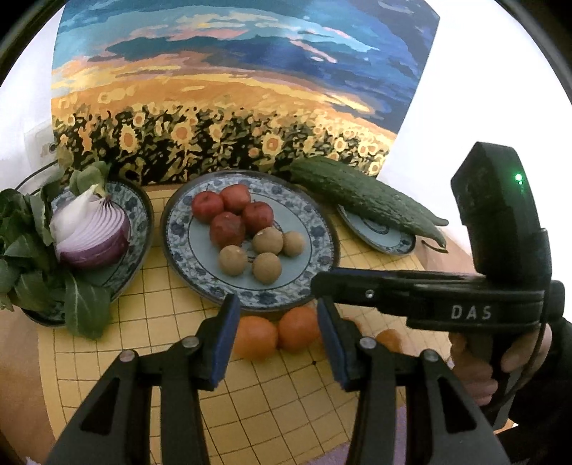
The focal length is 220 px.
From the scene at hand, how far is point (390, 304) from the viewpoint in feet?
0.32

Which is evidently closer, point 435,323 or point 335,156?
point 435,323

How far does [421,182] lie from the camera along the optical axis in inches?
14.05

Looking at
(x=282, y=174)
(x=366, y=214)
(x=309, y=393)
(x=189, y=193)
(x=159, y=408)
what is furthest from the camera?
(x=282, y=174)

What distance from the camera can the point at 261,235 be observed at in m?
0.19

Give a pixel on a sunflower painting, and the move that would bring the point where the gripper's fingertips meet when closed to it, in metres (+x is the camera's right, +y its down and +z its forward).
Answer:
(229, 89), offset (-0.049, -0.197, 0.056)

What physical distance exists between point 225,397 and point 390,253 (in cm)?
24.2

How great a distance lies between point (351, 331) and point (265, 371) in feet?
0.30

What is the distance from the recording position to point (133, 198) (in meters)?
0.19

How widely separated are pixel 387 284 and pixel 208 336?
8.9cm

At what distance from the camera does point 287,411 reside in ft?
0.41

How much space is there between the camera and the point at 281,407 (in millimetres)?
127

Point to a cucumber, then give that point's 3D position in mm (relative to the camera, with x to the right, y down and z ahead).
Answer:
(365,195), at (110, -59, 250)

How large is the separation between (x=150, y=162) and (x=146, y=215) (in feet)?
0.26

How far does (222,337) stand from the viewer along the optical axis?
8.3 centimetres

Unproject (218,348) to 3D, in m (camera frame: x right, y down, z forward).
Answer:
(-0.022, 0.041, 0.076)

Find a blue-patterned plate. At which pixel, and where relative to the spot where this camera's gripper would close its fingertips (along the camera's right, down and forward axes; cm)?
(200, 265), offset (-6.4, -1.6, 4.8)

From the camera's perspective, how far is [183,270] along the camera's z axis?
160 mm

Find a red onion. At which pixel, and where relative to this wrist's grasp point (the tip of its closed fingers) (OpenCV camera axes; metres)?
[95,233], offset (-0.125, -0.042, -0.018)

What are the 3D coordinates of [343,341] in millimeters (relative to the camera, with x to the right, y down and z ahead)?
(27, 39, 78)

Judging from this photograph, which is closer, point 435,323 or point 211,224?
point 435,323
